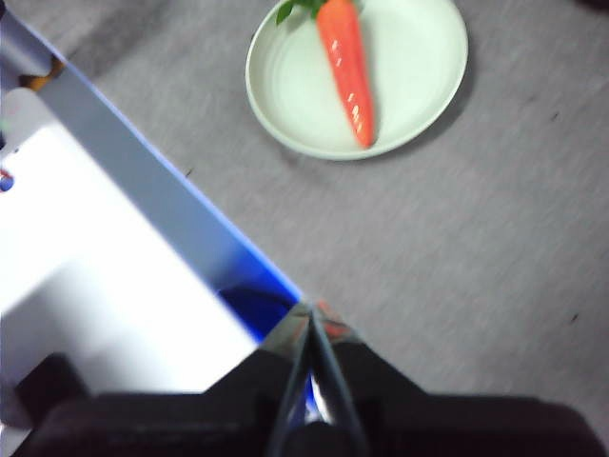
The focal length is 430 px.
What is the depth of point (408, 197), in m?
0.36
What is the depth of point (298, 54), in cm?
42.6
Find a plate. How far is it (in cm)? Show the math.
Location: (408, 67)
Opposite edges: (245, 80), (461, 80)
Apparent size = 461 − 245 = 216 px
Physical size ≈ 19.6 cm
Distance = focal length × physical size / apparent size = 430 × 19.6 / 216 = 39.0 cm
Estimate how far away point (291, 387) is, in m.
0.09
